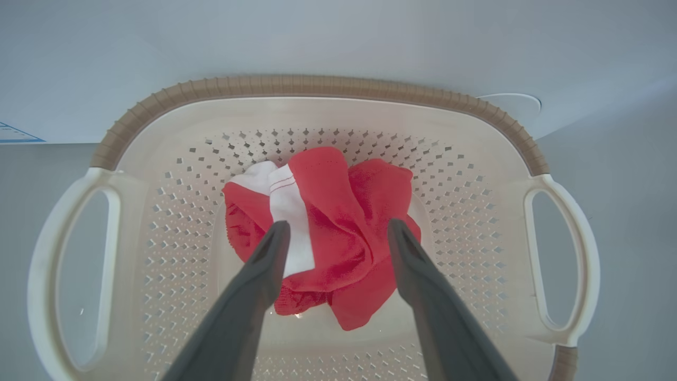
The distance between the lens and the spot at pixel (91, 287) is 0.201 m.
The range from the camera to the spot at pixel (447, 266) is 0.205 m.
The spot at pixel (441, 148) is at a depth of 0.199 m.
